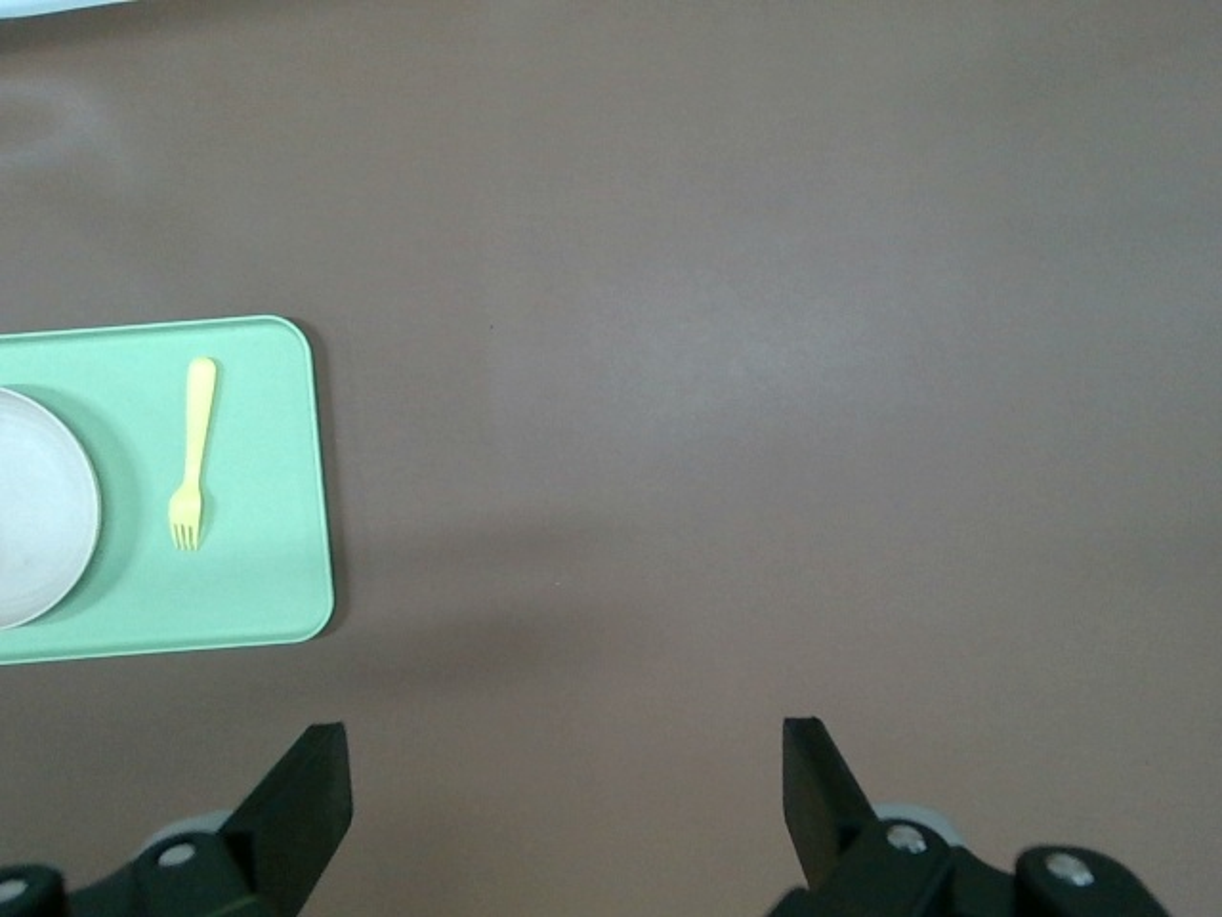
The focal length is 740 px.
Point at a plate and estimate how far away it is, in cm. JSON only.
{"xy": [41, 507], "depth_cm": 59.6}
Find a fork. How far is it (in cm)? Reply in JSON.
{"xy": [193, 453], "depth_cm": 59.7}
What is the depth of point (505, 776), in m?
0.615
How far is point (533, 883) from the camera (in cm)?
62.0
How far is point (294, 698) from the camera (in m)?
0.612
